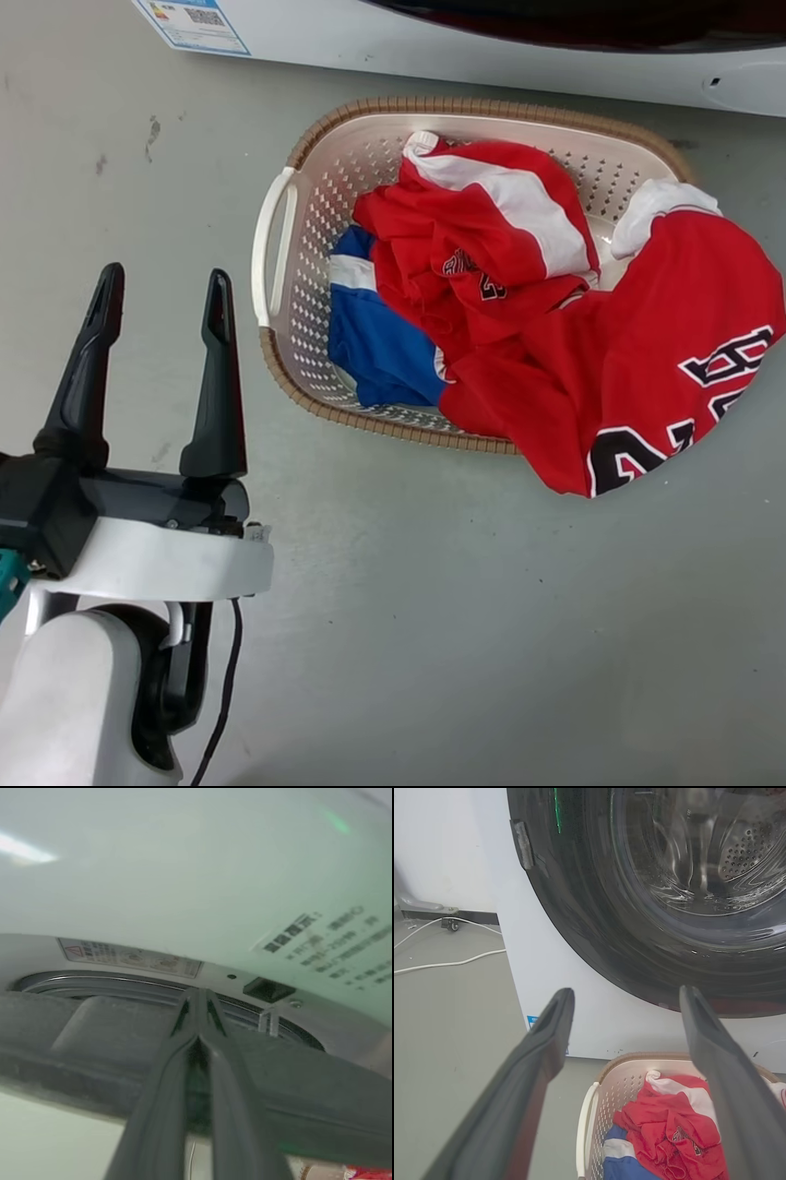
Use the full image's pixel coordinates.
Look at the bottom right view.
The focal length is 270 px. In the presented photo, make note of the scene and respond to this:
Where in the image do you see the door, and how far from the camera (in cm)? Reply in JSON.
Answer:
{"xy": [597, 924], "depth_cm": 32.3}

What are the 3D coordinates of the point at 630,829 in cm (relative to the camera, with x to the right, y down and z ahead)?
(4.6, -18.0, 30.3)

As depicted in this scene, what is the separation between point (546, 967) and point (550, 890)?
146 millimetres

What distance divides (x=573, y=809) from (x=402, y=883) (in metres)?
1.059

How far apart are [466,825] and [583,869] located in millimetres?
792

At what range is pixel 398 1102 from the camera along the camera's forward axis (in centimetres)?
57.0

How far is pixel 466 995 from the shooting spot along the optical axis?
2.632 feet

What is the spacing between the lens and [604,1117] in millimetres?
416

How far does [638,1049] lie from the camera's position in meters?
0.524

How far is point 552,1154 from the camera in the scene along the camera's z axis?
1.529ft

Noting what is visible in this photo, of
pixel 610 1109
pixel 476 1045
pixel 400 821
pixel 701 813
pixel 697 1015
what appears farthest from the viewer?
pixel 400 821

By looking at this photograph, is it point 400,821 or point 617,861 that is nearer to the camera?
point 617,861

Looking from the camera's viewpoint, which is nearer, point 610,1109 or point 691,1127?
point 691,1127

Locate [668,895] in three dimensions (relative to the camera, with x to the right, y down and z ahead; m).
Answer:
(0.109, -0.123, 0.358)

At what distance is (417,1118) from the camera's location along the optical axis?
1.783 ft

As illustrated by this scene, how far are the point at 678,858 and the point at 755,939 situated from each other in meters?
0.152

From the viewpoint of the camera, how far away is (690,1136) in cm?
37.2

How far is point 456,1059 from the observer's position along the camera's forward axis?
63.8 cm
